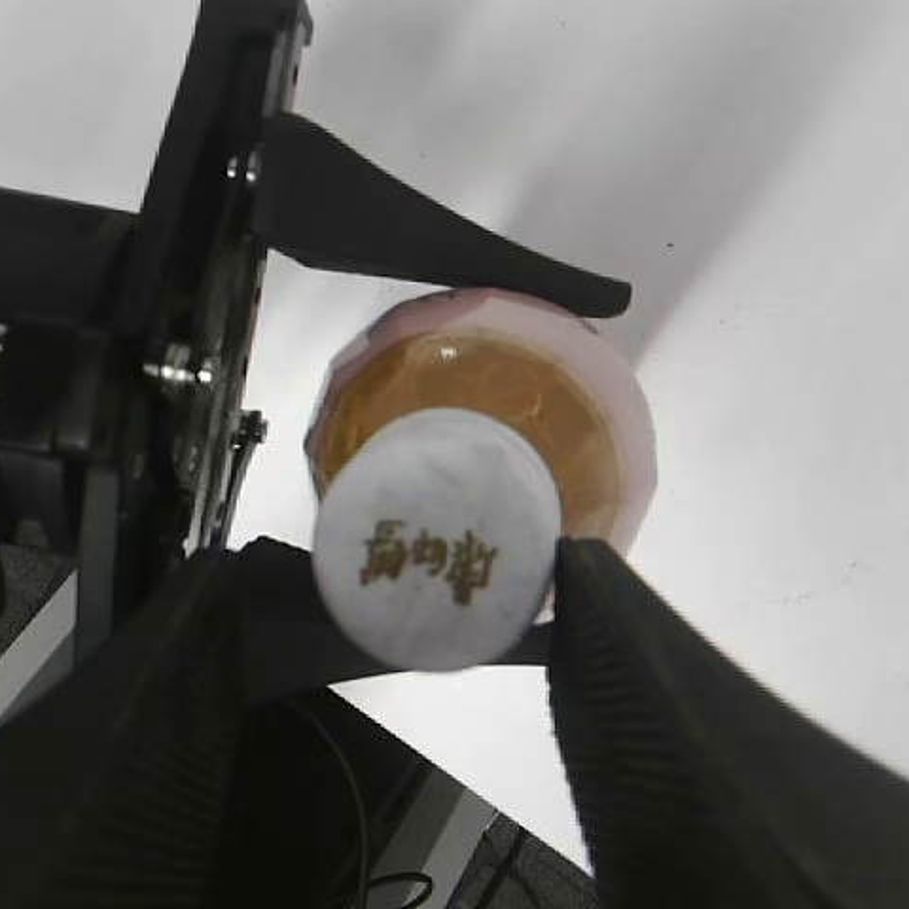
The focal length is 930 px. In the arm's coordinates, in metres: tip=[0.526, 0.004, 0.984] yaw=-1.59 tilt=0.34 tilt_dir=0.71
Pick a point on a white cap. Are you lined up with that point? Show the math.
White cap: pixel (440, 538)
Going straight down, the gripper lands at: (396, 615)
Offset right in the image ~ 0.008 m
Offset up in the image ~ 0.013 m
Image right, in the arm's axes = (cos(yaw), sin(yaw)) = (cos(-1.59), sin(-1.59)) = (-0.019, -1.000)
Image up, in the arm's axes = (-sin(yaw), cos(yaw)) = (1.000, -0.019)
Move = offset right * image right + offset up * image up = 0.008 * (-0.019, -1.000) + 0.013 * (1.000, -0.019) = (0.013, -0.008) m
New position = tip + move = (0.526, 0.004) + (0.013, -0.008) = (0.539, -0.004) m
Distance to move = sqrt(0.013**2 + (-0.008)**2) = 0.015 m
Lined up (within 0.02 m)? 0.015 < 0.02, so yes
